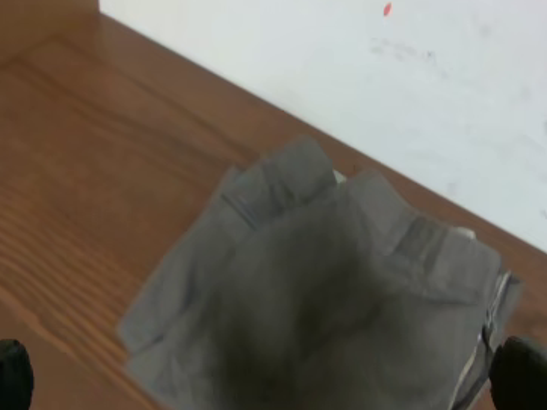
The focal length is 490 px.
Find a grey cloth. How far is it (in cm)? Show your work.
Position in the image: (315, 318)
Edge pixels: (185, 237), (469, 408)
Apparent size = √((469 − 185)² + (408 − 237)²) = 332 px
Actual size ≈ 25.1 cm
Depth = focal length × actual size ÷ apparent size = 490 × 25.1 ÷ 332 = 37.0 cm
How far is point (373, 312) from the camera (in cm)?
37.6
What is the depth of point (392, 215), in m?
0.439
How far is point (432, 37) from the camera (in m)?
0.450
